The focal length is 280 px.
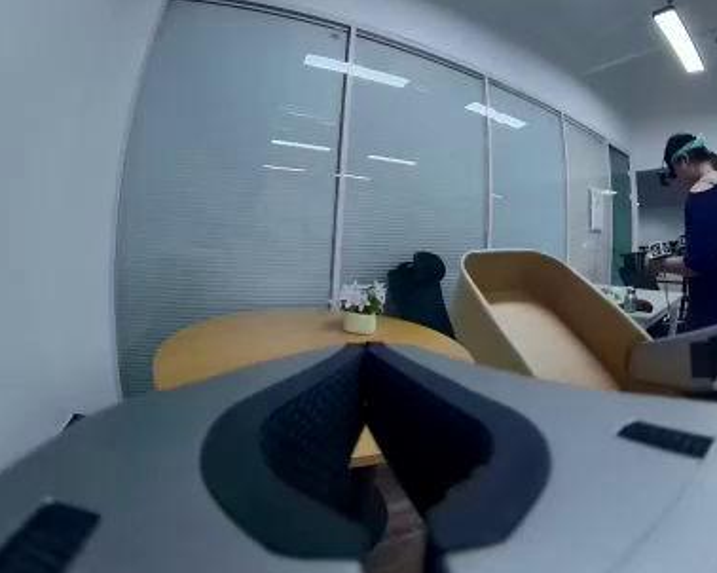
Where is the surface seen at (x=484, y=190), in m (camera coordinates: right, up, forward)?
(0.855, 0.613, 1.746)

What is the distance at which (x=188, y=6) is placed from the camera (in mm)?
870

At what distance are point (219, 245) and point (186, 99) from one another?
718 millimetres

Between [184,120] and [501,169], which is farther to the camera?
[501,169]

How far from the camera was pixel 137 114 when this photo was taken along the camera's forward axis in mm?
960

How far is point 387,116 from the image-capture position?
1.394m

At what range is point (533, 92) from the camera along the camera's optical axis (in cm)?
179.7

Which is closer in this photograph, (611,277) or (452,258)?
(452,258)

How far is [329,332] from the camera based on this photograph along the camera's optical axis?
109.9cm

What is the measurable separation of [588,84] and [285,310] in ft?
12.371

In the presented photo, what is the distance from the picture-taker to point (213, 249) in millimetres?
1238

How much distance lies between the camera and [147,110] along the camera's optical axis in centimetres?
97.1

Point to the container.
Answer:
(549, 319)

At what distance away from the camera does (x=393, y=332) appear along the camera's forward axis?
113.2 centimetres

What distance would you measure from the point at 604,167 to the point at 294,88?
3.318m

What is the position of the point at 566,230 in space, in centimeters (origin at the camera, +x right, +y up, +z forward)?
(185.8, 41.0, 220.1)

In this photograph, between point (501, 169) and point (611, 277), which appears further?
point (611, 277)

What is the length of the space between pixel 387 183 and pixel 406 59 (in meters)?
0.814
